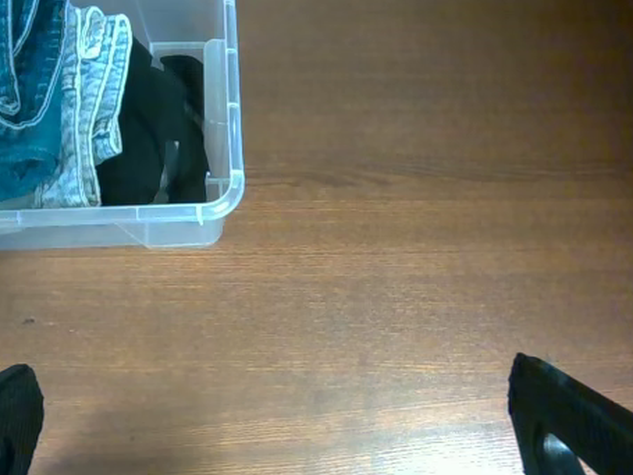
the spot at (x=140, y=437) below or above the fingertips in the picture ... below
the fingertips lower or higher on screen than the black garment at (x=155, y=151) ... lower
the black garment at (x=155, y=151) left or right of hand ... left
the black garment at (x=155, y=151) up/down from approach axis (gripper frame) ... down: 30 millimetres
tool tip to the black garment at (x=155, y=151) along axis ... 297 millimetres
